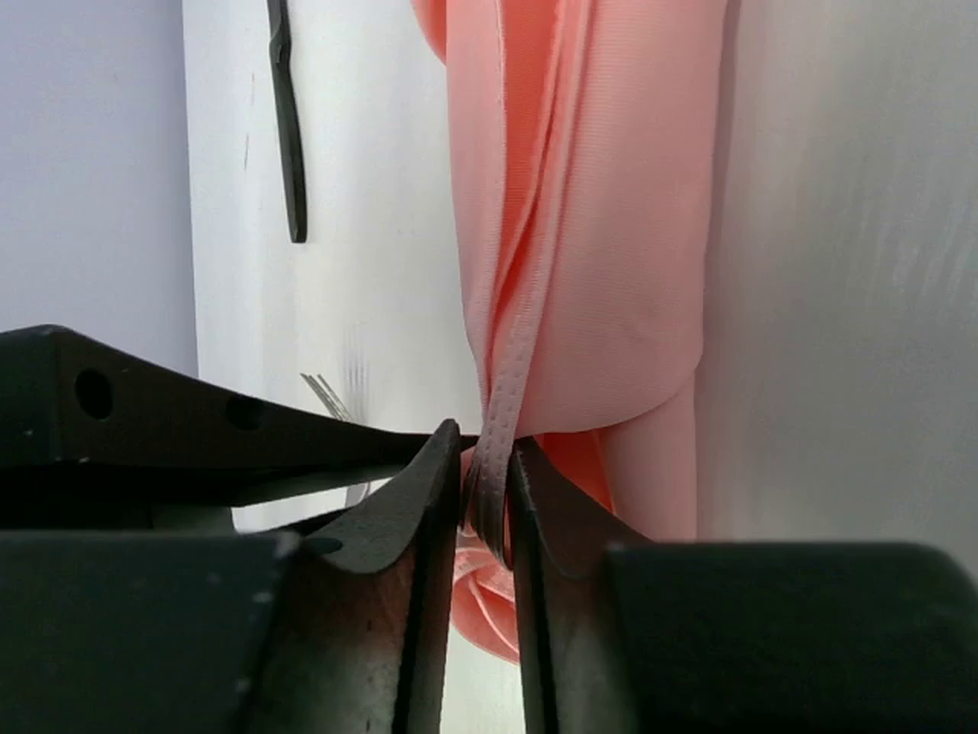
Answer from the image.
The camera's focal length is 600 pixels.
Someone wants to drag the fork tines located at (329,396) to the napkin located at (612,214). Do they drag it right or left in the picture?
right

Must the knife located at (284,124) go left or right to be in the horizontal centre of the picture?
right

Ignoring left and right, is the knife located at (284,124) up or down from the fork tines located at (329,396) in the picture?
up

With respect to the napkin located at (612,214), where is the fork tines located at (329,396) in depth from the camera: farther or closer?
farther

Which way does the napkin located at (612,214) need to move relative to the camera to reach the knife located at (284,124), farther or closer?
farther

